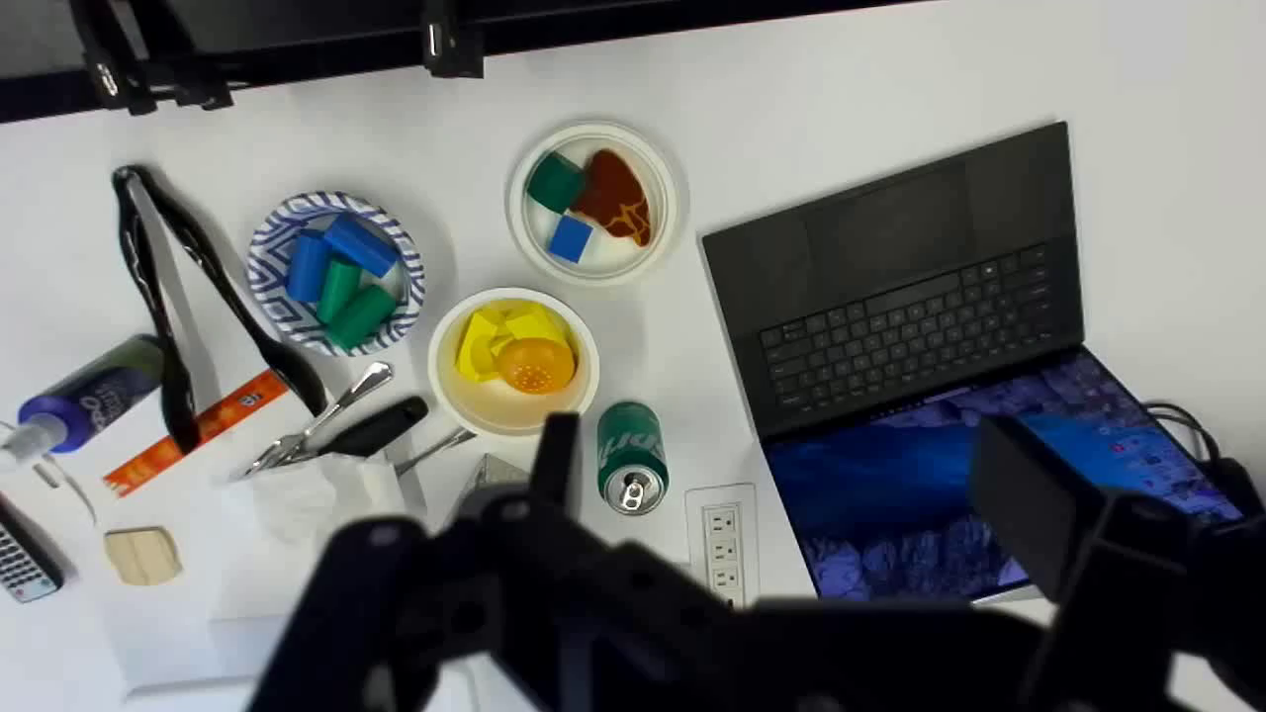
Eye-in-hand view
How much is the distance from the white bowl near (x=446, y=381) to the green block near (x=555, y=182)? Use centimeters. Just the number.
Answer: 21
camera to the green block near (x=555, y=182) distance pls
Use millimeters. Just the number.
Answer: 642
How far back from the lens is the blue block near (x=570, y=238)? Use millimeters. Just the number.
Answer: 669
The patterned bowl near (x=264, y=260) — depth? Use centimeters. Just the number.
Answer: 62
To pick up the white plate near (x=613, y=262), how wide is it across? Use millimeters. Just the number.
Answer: 156
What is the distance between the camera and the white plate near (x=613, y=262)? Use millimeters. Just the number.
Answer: 698
